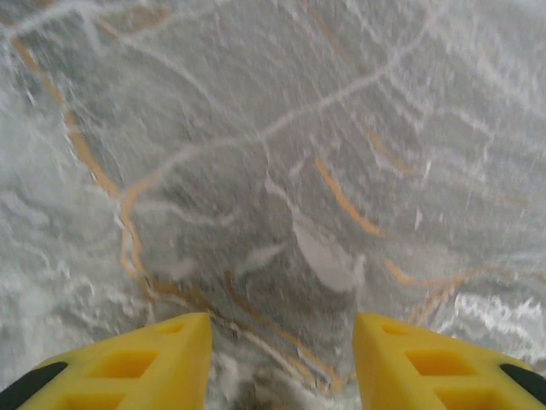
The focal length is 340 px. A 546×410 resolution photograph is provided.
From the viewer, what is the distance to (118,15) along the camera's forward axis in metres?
0.091

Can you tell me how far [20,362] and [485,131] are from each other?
0.153 m

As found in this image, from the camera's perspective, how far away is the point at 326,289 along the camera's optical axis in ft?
0.330

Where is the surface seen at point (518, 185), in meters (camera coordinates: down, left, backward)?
(-0.007, -0.082, -0.112)

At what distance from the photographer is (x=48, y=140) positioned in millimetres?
88

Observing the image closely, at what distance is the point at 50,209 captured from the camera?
0.088m

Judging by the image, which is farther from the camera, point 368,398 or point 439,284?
point 439,284

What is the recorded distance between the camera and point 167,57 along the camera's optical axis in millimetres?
94

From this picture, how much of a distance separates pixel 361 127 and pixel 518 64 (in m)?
0.062

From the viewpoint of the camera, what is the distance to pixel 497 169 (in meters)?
0.111

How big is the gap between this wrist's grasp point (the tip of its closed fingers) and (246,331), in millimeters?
11

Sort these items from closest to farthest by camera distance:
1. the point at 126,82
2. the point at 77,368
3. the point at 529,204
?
the point at 77,368 < the point at 126,82 < the point at 529,204

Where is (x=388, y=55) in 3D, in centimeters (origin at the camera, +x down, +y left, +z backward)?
(-4.7, -3.5, -10.5)

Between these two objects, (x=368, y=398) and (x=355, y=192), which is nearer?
(x=368, y=398)

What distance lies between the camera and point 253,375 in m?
0.097

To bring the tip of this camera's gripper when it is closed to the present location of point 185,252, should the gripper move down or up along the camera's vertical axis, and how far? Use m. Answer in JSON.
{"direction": "up", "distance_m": 0.022}

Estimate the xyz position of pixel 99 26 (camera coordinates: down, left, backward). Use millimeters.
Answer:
(-49, 49, -91)

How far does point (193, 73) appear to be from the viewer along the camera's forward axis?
9.5 centimetres

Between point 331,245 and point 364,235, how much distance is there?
0.036ft

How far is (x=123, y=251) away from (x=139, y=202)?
1.4cm

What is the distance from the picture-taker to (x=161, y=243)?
9.3 centimetres

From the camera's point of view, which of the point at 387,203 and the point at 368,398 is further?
the point at 387,203

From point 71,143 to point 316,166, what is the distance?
0.223 ft

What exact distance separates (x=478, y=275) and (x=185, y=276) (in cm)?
9.3

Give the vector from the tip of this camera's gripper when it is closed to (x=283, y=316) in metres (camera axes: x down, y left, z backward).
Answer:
(-0.002, -0.001, -0.005)

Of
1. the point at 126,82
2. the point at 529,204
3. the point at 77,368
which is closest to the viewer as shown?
the point at 77,368

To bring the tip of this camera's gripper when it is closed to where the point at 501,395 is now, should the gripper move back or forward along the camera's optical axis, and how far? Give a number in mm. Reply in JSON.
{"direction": "back", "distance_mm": 38}
